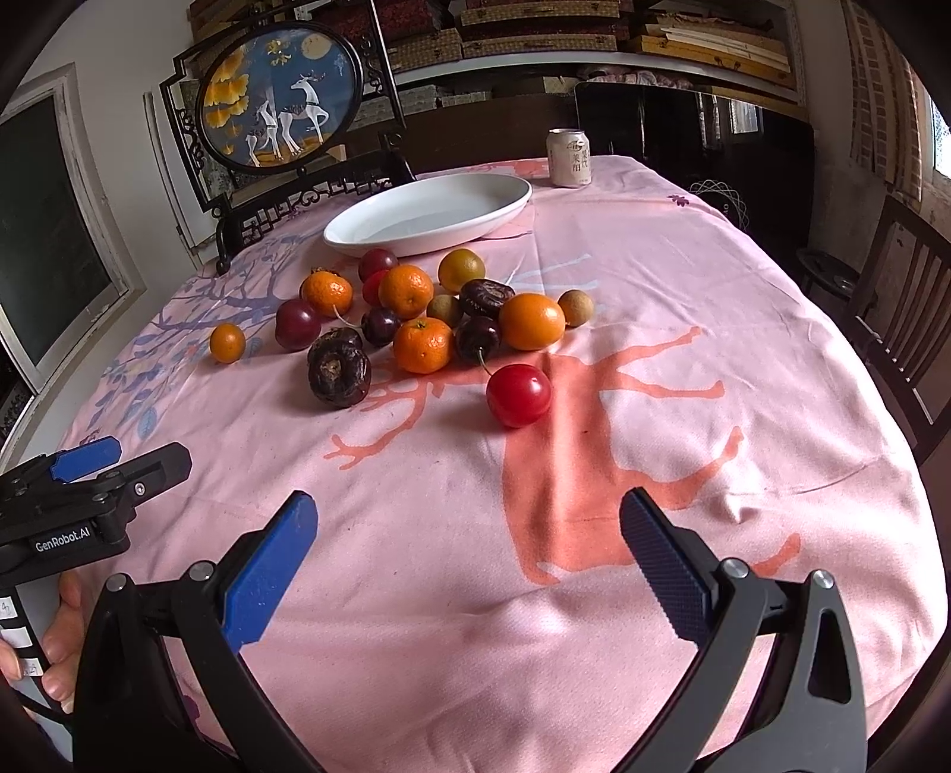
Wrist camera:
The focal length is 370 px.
1. Quick check: width of the red tomato at (516, 390)? A rough figure will do.
32 millimeters
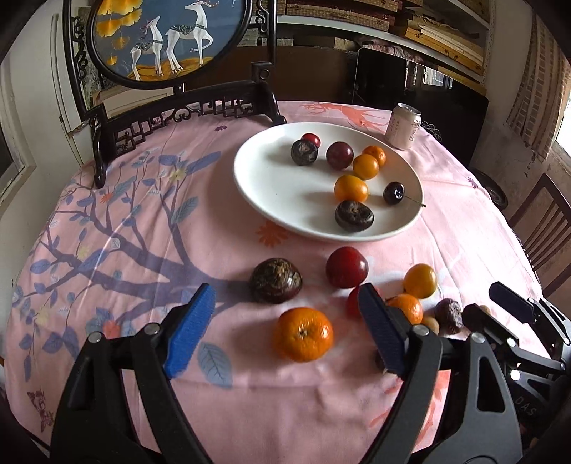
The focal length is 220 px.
2. Quick check: width of the wrinkled passion fruit at (276, 281)? A rough figure will do.
44 millimeters
